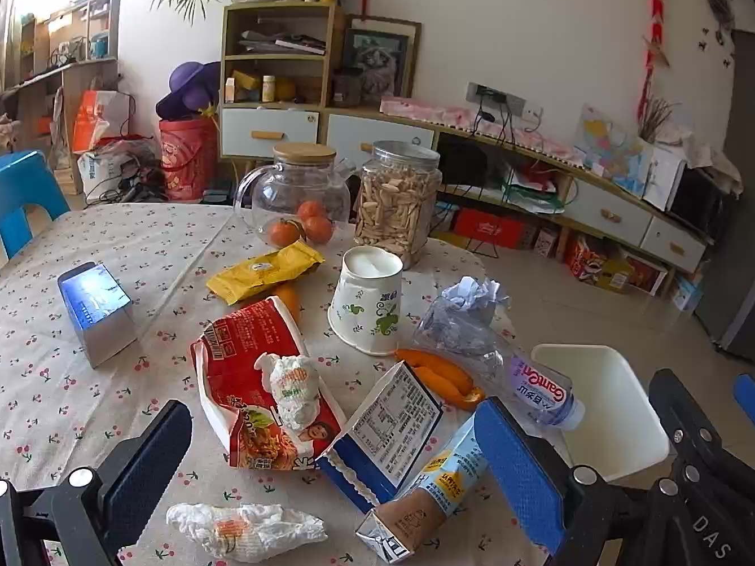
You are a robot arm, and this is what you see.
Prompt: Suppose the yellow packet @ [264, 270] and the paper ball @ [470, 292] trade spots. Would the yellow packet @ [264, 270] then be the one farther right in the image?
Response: Yes.

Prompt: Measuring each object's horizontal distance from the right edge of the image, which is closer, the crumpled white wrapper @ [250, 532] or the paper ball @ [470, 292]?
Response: The paper ball.

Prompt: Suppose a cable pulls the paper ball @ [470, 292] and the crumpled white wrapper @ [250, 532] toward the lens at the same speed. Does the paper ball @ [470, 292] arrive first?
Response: No.

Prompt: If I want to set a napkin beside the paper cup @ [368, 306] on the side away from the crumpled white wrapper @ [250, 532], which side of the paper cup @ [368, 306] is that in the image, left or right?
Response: Right.

